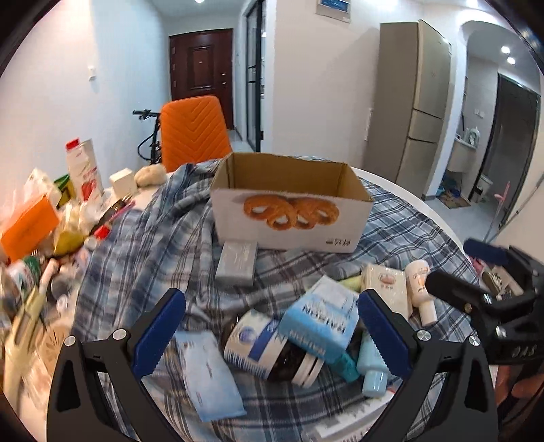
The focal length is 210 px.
**Compute the depth of the surface at 423,192 in camera coordinates.
a. 113 centimetres
b. 184 centimetres
c. 70 centimetres**
b

**Give me the range from the camera to the surface at 380,189.
a. 48 centimetres
b. 100 centimetres**
a

**depth check: the surface at 381,259 beyond the surface at 130,134?
a. Yes
b. No**
b

**How long would a straight line from the surface at 163,97 to the surface at 270,114 be?
a. 233 centimetres
b. 108 centimetres**
a

**What's the depth to the surface at 186,88?
a. 304 centimetres
b. 499 centimetres**
a

**Camera-to-surface at 270,114 range?
a. 148 centimetres
b. 321 centimetres
c. 100 centimetres
d. 218 centimetres**
a

**Please compute the straight-line distance between the surface at 423,192 and the surface at 381,259.
a. 105 centimetres
b. 24 centimetres
c. 50 centimetres
d. 219 centimetres**
d

